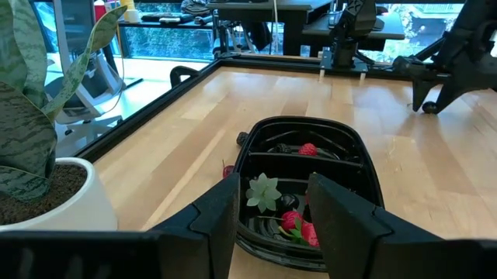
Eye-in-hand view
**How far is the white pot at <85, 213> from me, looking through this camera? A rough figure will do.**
around 221 millimeters

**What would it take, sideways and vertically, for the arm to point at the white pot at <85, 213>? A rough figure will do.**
left by 156 millimeters, down by 79 millimeters

